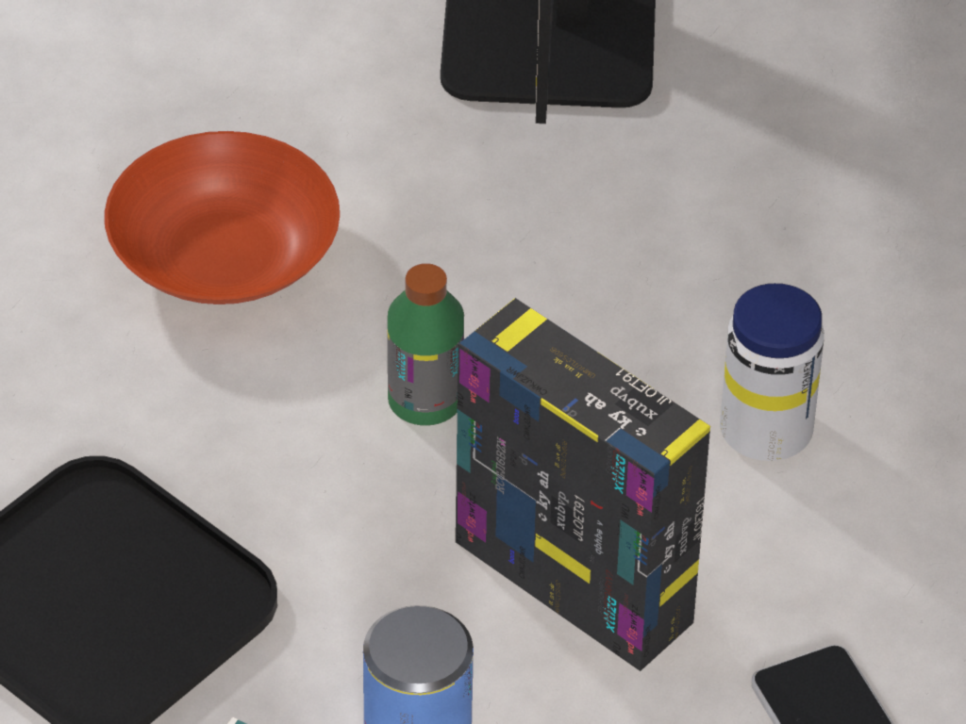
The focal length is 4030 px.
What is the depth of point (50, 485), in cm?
292.8
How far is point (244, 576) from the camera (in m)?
2.87
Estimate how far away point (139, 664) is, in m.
2.82
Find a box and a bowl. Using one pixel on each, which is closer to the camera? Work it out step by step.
Box: at (579, 483), depth ≈ 273.8 cm
Bowl: at (222, 217), depth ≈ 311.2 cm
Depths: 273.8 < 311.2
Answer: box
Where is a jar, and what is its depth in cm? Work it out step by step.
Location: (772, 371)
Opposite edges: (724, 366), (819, 377)
Size in pixels = √((819 - 724)² + (377 - 366)²) = 96 px
Physical size ≈ 6.8 cm
Depth = focal length × physical size / size in pixels = 4030 × 6.8 / 96 = 285.5 cm
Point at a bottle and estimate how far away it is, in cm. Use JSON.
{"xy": [424, 348], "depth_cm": 291.4}
